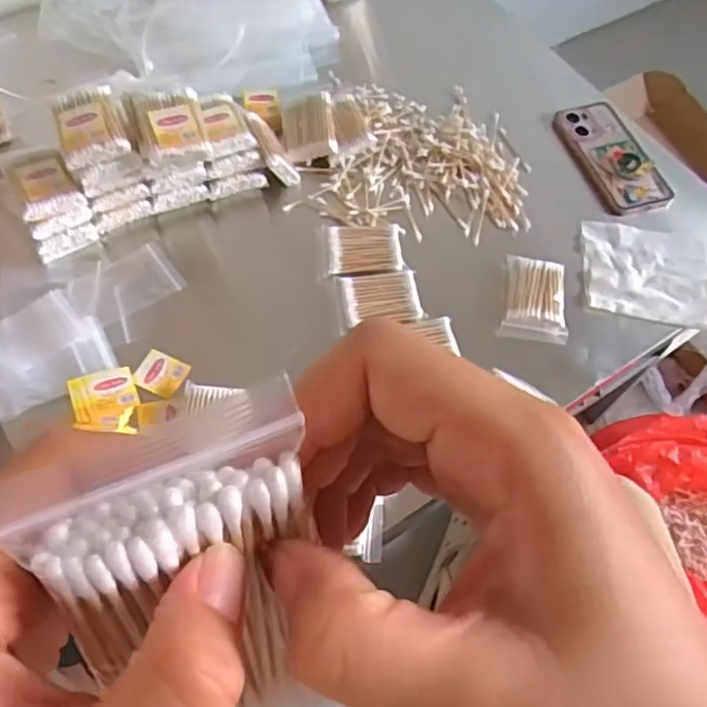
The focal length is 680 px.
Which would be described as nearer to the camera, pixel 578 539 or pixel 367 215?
pixel 578 539

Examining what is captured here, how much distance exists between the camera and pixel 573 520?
0.444ft

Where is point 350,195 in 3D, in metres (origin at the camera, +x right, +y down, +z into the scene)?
(-0.003, -0.169, 0.733)

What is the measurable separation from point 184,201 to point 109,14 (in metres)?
0.25

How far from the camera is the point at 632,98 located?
4.256 feet

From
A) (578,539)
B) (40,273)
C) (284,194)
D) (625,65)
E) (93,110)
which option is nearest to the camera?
(578,539)

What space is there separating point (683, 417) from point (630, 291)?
0.46 meters

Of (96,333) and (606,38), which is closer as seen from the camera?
(96,333)

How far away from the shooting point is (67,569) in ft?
0.45

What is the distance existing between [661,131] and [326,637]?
138.9 centimetres

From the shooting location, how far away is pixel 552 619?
0.13m

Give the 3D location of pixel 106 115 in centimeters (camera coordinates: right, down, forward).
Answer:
(-22.1, -21.2, 61.2)

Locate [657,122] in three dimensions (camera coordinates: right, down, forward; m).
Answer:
(0.573, -0.437, 1.293)

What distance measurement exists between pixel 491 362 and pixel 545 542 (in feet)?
1.82

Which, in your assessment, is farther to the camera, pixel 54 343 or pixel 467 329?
pixel 467 329

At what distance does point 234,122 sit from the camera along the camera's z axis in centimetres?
69.5

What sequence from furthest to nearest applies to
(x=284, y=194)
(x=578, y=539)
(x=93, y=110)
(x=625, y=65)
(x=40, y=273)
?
(x=625, y=65)
(x=284, y=194)
(x=40, y=273)
(x=93, y=110)
(x=578, y=539)

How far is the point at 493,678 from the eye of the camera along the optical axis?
0.13 metres

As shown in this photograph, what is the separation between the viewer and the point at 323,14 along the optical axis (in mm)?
857

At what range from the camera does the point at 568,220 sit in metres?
0.77

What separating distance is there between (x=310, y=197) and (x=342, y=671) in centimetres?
64.9

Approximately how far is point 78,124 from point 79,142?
0.052 ft

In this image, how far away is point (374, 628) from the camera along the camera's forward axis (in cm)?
13.1
